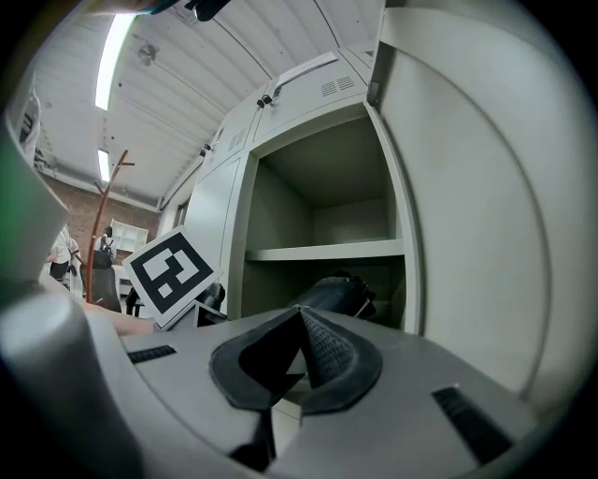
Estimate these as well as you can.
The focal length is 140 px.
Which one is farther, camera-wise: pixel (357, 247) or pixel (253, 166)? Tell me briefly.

Between pixel (357, 247) and pixel (253, 166), the greater distance from the camera belongs to pixel (253, 166).

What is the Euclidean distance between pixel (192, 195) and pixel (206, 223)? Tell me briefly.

The distance from pixel (192, 195) to pixel (206, 223) is 23.5cm.

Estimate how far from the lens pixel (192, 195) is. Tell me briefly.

The distance from the camera to pixel (192, 195) is 41.6cm.

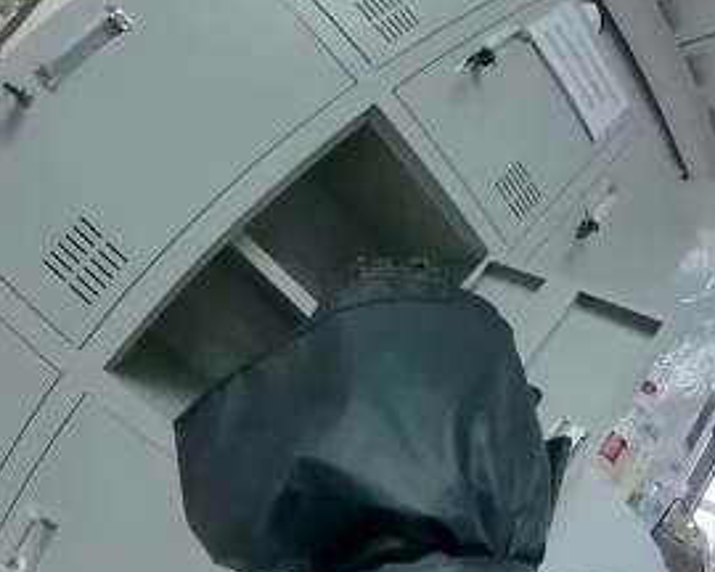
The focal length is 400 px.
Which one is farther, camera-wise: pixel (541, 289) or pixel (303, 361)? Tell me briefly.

Between pixel (541, 289) and pixel (303, 361), the greater distance from the camera belongs to pixel (541, 289).

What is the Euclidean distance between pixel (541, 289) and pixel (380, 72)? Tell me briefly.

The distance from pixel (541, 289) to pixel (380, 72) is 32.8cm.

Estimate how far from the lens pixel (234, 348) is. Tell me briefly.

The distance from the camera to pixel (234, 348) is 80.9cm.

